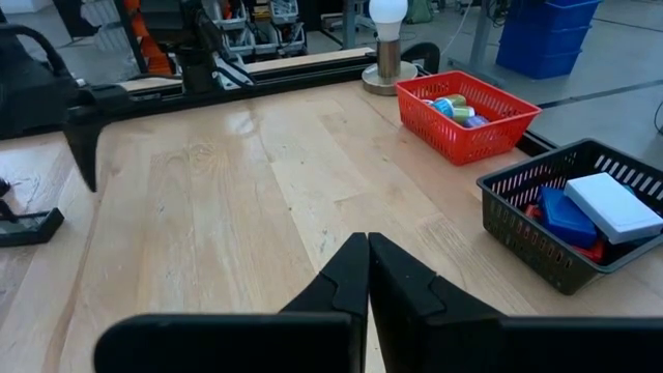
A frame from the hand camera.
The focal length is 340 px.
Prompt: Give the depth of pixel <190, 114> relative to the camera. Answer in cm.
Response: 52.8 centimetres

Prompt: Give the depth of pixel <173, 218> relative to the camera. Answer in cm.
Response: 33.9 centimetres

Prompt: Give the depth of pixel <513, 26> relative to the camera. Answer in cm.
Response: 279.5 centimetres

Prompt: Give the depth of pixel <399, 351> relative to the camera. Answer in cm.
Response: 7.1 centimetres

